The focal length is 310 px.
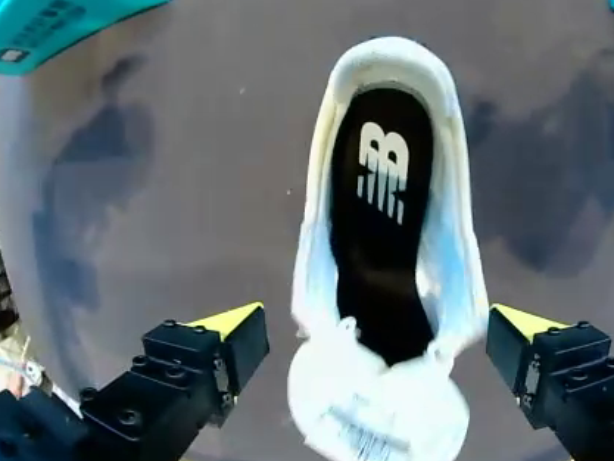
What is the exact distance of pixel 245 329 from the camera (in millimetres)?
98

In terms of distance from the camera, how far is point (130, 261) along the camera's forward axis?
11.70 inches

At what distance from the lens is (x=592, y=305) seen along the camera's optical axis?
7.88 inches

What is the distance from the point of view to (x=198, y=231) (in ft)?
0.864

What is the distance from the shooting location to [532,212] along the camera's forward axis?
194 mm

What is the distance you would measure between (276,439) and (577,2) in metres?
0.567

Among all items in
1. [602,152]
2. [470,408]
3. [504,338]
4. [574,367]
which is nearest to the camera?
[574,367]

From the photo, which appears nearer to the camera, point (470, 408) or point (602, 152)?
point (602, 152)

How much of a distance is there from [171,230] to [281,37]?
0.623 ft

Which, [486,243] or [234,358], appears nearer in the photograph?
[234,358]

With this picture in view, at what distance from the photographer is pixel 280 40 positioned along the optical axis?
0.664ft

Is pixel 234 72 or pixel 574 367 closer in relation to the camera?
pixel 574 367

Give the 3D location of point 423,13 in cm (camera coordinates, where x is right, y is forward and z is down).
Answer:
(7.6, 17.2, -15.6)

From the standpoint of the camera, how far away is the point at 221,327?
0.094 meters

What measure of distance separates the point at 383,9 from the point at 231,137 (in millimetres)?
151

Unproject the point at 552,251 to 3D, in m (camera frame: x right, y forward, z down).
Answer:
(0.200, 0.198, 0.023)

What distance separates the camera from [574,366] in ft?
0.178

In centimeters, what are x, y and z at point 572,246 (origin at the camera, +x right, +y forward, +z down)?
(22.0, 19.2, 2.1)

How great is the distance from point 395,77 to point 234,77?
165mm

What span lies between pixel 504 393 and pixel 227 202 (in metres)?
0.331

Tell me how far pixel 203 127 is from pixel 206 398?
21.3cm

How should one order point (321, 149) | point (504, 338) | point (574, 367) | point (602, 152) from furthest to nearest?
1. point (602, 152)
2. point (321, 149)
3. point (504, 338)
4. point (574, 367)

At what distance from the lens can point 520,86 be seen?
169 millimetres
